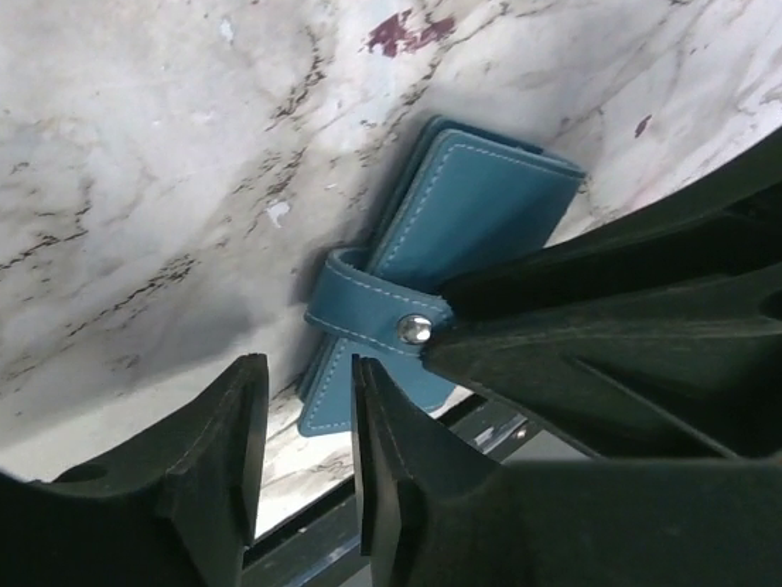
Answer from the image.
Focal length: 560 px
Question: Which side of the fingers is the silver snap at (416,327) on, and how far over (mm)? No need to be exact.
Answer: Right 29 mm.

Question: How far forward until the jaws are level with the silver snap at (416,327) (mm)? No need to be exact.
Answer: About 10 mm.

